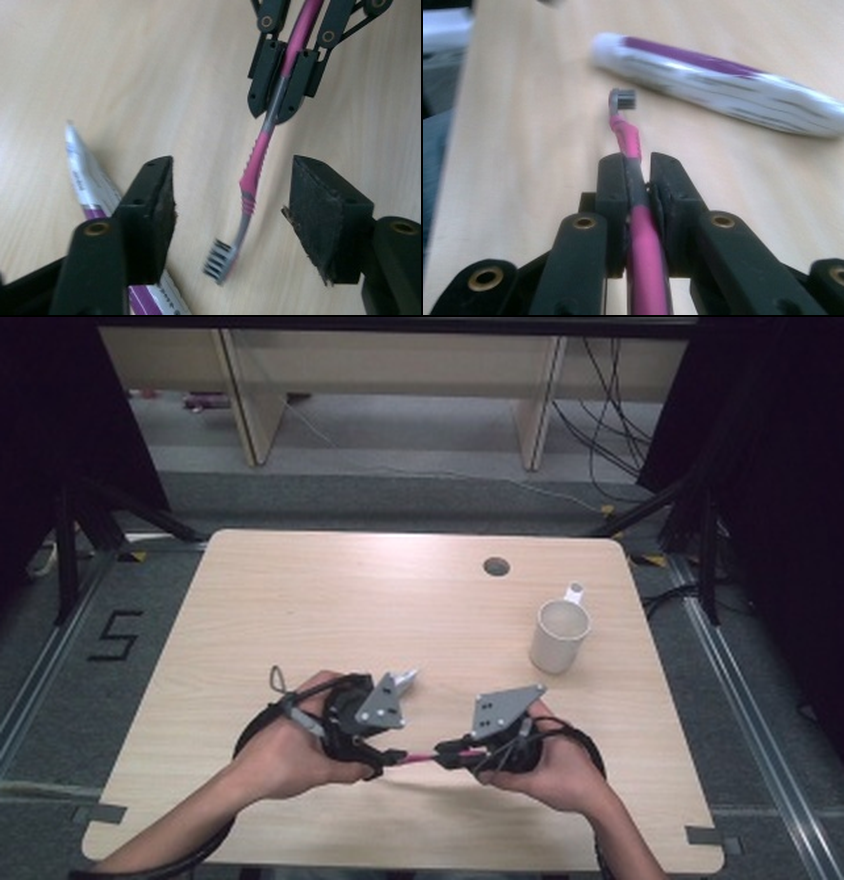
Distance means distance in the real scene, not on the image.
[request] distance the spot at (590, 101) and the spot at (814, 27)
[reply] around 22.3 centimeters
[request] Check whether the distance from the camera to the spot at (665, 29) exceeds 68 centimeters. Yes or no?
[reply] no
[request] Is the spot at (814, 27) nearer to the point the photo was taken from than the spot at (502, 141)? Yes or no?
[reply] no
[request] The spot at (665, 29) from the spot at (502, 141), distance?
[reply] around 18.2 centimeters
